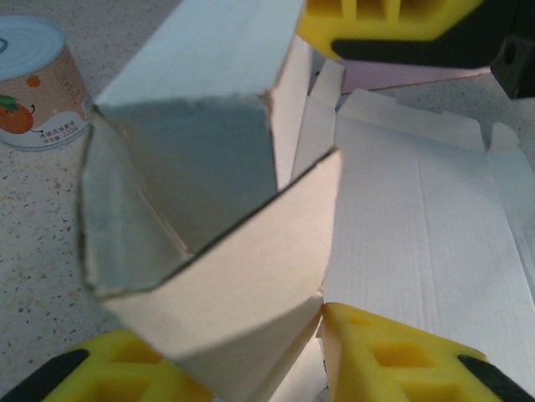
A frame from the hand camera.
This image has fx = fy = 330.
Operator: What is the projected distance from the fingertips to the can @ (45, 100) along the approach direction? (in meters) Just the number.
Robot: 0.156
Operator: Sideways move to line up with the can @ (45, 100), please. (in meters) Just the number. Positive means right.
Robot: -0.155
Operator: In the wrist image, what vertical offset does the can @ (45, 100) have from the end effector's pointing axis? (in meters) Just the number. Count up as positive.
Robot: 0.034
